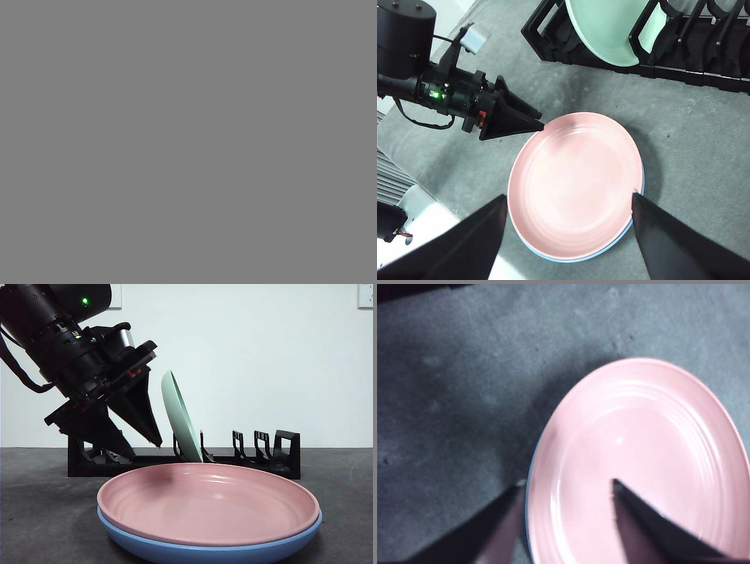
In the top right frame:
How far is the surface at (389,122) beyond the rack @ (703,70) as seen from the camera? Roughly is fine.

about 39 cm

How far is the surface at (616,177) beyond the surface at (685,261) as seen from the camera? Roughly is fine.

about 27 cm

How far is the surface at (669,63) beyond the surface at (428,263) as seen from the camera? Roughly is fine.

about 31 cm

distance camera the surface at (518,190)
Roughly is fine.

about 40 cm

